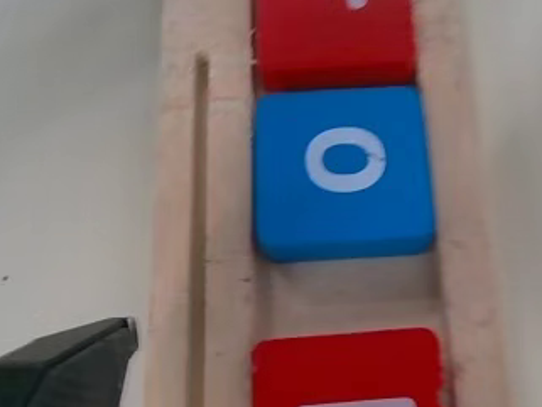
- estimated 3D distance, the point at (286,156) to the point at (395,390): 0.05 m.
- the point at (395,390) camera distance: 0.10 m.
- Euclidean the point at (137,303)–the point at (368,53): 0.06 m.
- the point at (250,374) or the point at (134,0) nearer camera: The point at (250,374).
- the point at (286,156) camera range: 0.12 m.
- measured depth of the point at (368,53): 0.13 m.
- depth at the point at (137,303): 0.13 m.
